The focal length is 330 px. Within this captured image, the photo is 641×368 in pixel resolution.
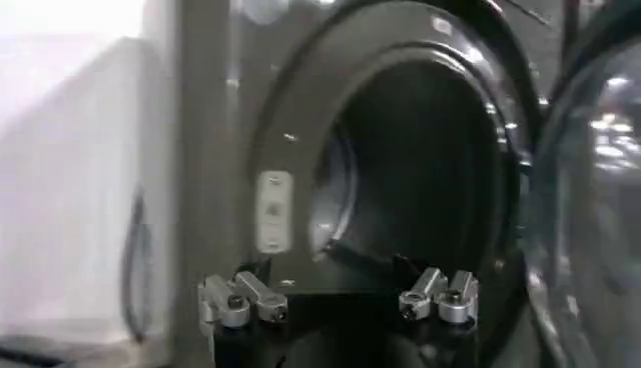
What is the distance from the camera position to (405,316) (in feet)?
0.475

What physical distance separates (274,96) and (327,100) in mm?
59

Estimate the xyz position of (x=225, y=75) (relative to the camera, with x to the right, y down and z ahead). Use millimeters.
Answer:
(-85, -100, 293)

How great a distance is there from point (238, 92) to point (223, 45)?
42 millimetres

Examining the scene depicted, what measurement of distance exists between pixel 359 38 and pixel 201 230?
0.838 feet

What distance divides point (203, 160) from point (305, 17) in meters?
0.170

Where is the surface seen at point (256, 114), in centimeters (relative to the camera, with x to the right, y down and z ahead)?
(-6.0, -6.9, 30.9)

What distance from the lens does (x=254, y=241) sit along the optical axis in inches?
12.65

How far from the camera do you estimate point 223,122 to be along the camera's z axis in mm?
296

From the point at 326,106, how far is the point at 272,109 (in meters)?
0.060

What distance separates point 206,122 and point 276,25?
0.113 meters

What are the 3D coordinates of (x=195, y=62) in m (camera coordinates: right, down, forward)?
(-0.110, -0.110, 0.287)

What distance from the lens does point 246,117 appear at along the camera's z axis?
304mm

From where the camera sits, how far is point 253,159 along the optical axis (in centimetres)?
31.3

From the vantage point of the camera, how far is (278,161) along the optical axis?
0.328 m

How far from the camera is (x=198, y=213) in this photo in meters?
0.299

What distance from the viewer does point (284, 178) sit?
0.333 m

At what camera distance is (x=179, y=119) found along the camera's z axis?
29.1cm
